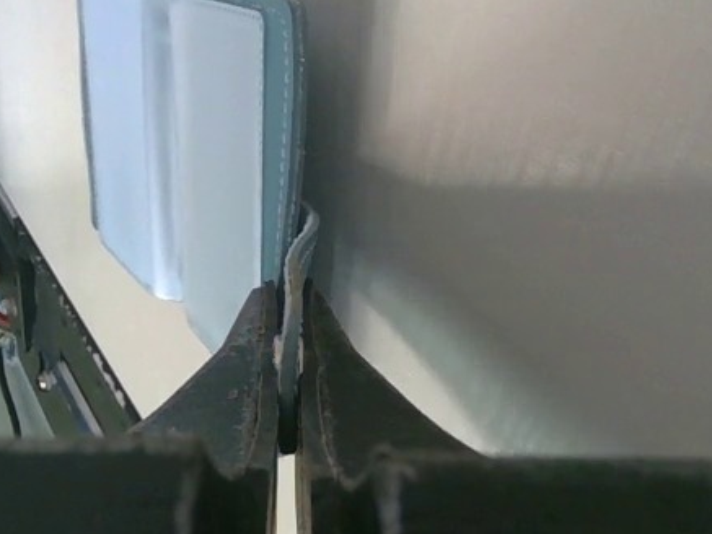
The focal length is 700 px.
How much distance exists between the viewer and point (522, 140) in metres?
0.114

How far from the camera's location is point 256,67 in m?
0.129

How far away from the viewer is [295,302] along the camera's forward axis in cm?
13.2

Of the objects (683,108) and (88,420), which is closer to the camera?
(683,108)

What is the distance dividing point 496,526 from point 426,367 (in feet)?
0.373

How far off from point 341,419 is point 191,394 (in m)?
0.020

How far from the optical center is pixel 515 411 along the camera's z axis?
129mm

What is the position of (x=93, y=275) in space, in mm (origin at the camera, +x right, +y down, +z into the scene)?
(-124, 4, 322)

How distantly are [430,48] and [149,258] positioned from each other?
99 millimetres

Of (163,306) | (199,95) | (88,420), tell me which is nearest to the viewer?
(199,95)

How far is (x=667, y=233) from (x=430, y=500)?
0.258ft

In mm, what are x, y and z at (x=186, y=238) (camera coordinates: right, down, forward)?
(-42, -7, 171)

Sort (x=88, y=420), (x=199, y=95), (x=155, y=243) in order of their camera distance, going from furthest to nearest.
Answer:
(x=88, y=420) → (x=155, y=243) → (x=199, y=95)

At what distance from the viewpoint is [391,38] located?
132 millimetres

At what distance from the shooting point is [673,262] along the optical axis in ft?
0.326

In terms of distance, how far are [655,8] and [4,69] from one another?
0.384 m

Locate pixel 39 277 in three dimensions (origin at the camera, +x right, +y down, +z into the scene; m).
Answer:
(-0.187, 0.006, 0.401)

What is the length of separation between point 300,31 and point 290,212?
3.4 cm

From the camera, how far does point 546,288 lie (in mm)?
117

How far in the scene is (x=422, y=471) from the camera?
0.109 ft

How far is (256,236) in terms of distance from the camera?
0.469ft

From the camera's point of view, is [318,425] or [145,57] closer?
[318,425]

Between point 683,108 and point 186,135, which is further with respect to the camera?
point 186,135
